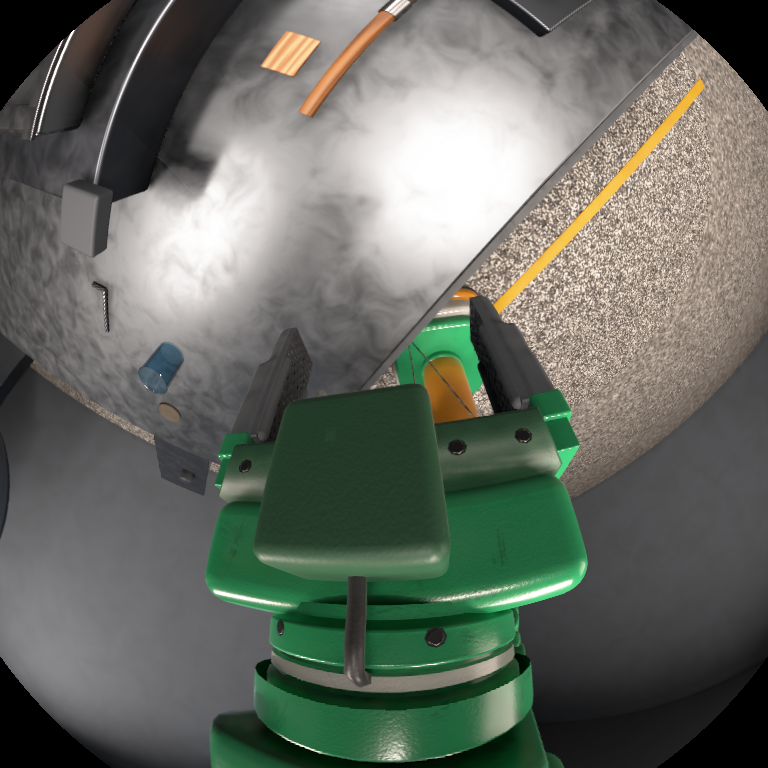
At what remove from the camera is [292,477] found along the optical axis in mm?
45

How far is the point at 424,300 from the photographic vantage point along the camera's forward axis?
411 mm

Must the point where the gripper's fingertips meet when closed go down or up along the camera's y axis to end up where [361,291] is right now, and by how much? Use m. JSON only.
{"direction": "up", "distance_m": 0.106}

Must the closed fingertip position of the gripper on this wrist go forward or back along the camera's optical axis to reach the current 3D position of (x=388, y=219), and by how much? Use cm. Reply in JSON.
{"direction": "forward", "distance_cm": 17.0}

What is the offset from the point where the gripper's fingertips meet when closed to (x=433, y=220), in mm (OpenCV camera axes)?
(64, -185, 170)

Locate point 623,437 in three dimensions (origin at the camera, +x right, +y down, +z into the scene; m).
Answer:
(2.565, 0.573, 2.241)

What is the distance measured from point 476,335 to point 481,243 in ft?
0.930

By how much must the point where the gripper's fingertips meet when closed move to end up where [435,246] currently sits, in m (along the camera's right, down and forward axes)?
(0.070, -0.158, 0.196)

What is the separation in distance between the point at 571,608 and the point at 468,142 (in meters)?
4.718

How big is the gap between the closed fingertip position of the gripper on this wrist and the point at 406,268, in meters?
0.259

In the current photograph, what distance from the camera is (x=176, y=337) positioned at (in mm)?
437

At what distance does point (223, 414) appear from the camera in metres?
0.592

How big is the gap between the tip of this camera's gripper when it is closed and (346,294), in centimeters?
27.3

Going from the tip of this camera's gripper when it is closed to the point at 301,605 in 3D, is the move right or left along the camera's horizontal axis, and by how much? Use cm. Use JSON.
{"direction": "left", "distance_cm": 1.8}

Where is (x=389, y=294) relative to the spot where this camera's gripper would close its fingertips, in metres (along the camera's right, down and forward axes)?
(0.008, -0.103, 0.248)

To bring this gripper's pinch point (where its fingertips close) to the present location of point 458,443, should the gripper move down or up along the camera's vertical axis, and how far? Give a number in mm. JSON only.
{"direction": "down", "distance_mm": 44}

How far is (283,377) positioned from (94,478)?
3.152 meters

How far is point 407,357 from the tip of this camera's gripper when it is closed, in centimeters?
97.7

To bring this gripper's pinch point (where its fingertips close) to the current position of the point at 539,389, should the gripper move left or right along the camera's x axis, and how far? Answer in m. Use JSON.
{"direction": "right", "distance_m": 0.052}

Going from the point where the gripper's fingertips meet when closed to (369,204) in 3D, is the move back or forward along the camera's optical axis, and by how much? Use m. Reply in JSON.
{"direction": "forward", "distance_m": 0.155}
